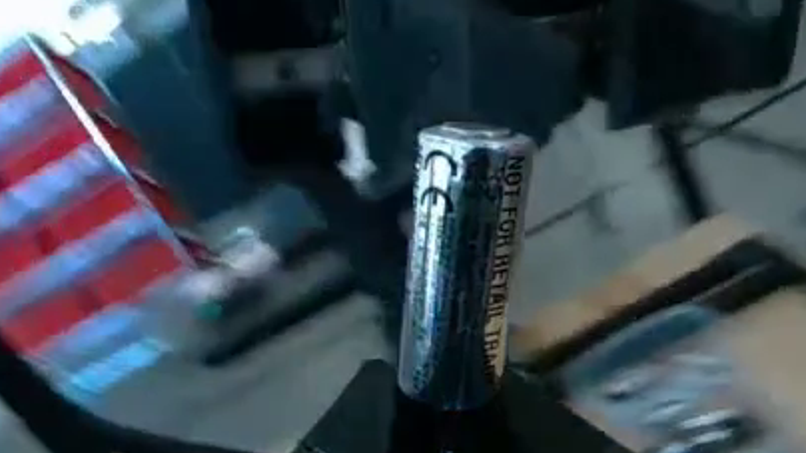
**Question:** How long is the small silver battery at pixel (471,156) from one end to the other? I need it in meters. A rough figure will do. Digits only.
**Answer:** 0.04

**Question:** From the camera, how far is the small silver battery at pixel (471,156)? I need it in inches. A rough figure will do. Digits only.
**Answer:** 3

